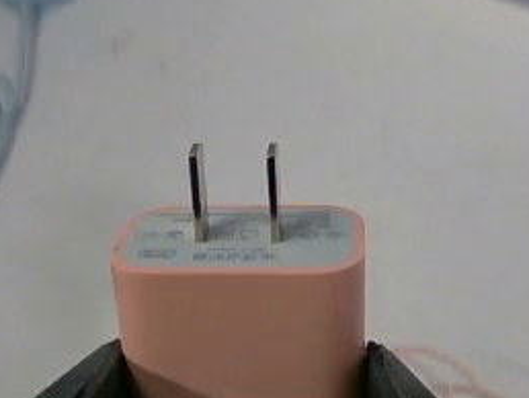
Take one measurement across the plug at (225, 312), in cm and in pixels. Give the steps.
Actual size ~ 4.0 cm
Endpoints: (117, 312), (363, 312)
Size in pixels = 363 - 117 = 246 px
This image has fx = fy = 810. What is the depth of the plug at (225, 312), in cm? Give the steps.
Distance from the camera = focal length * actual size / size in pixels = 810 * 4.0 / 246 = 13.2 cm
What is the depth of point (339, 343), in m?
0.13
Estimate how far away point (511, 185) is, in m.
0.58
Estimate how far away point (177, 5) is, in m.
0.69
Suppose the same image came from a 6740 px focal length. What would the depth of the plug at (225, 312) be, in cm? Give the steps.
Distance from the camera = focal length * actual size / size in pixels = 6740 * 4.0 / 246 = 109.6 cm
